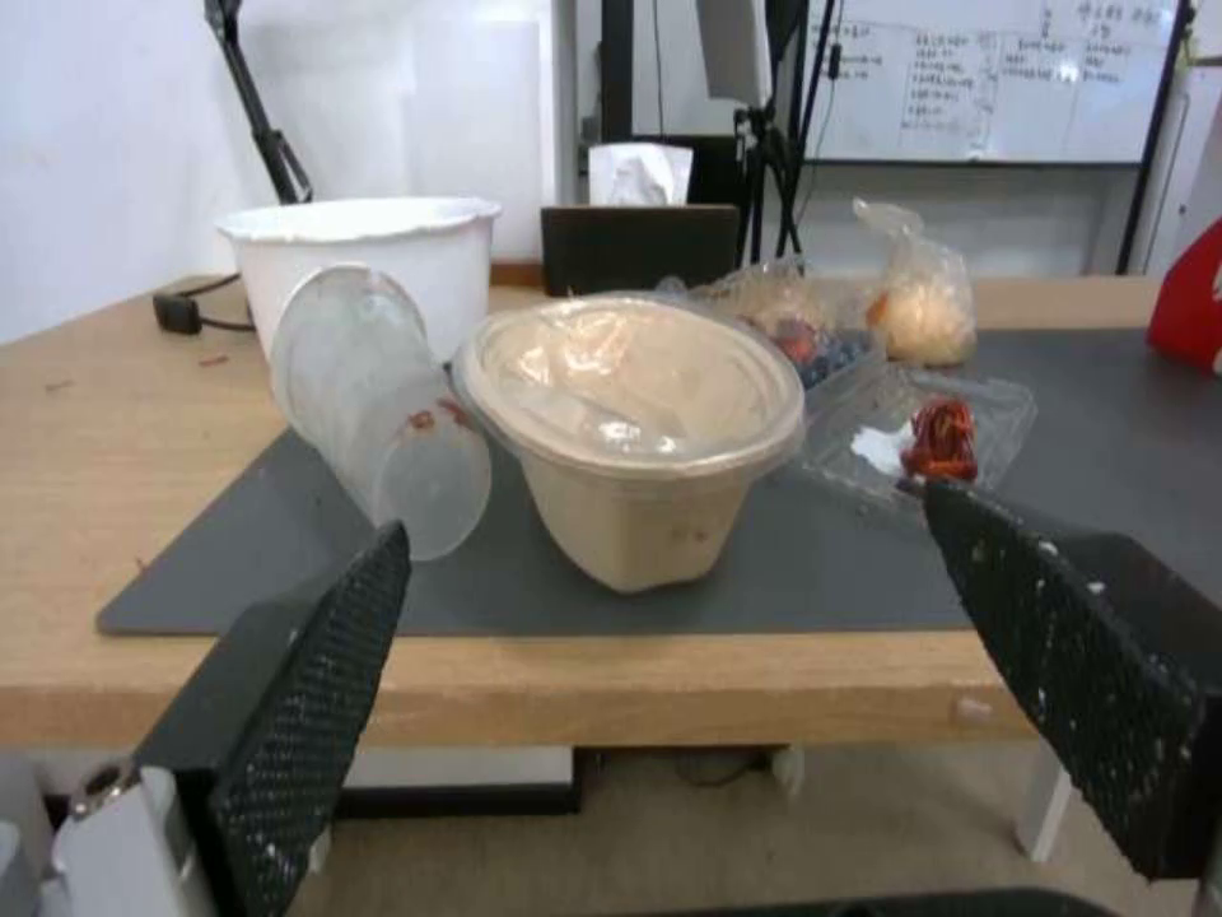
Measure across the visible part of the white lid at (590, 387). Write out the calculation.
Real size ≈ 15.2 cm
Edges: (463, 387), (801, 387)
Size in the image = 801 − 463 = 338 px
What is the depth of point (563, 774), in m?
1.154
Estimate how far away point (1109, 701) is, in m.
0.076
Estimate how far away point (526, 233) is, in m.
0.806
